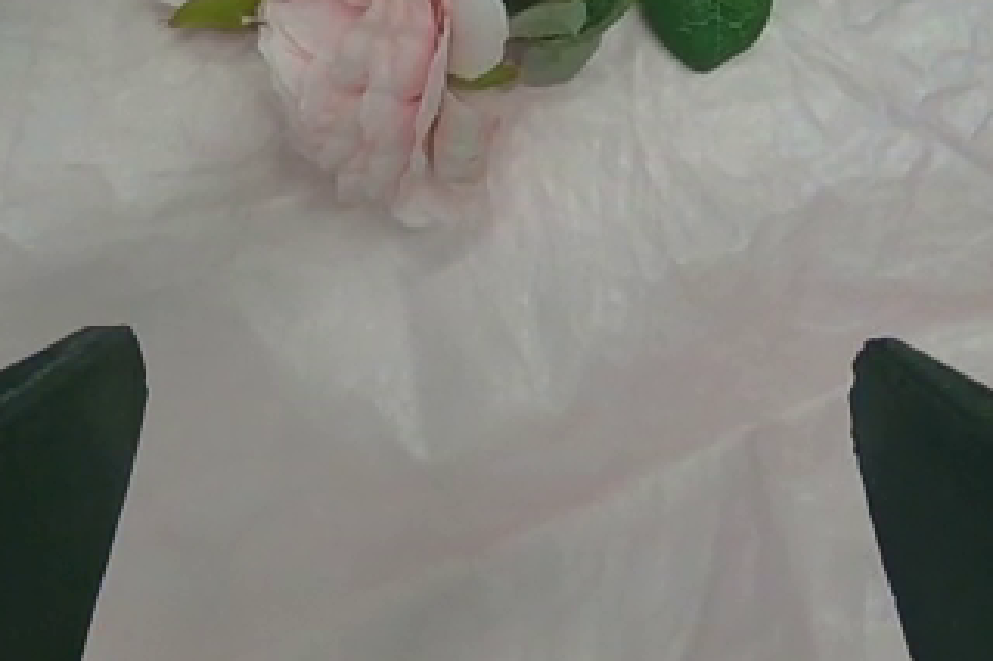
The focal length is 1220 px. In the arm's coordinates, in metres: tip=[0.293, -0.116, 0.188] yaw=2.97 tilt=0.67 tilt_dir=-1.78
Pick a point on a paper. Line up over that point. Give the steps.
Paper: pixel (498, 619)
Spot straight below the gripper: (482, 168)
Offset right in the image ≈ 0.005 m
Offset up in the image ≈ -0.127 m
Image right, in the arm's axes = (cos(yaw), sin(yaw)) = (cos(2.97), sin(2.97)) = (-0.985, 0.171)
Image up, in the arm's axes = (-sin(yaw), cos(yaw)) = (-0.171, -0.985)
Move = offset right × image right + offset up × image up = 0.005 × (-0.985, 0.171) + (-0.127) × (-0.171, -0.985) = (0.017, 0.126) m
Goal = tip + move = (0.293, -0.116) + (0.017, 0.126) = (0.310, 0.010) m
Length of the move = √(0.017² + 0.126²) = 0.127 m
Lined up already (within 0.02 m)? 0.127 ≥ 0.02, so no
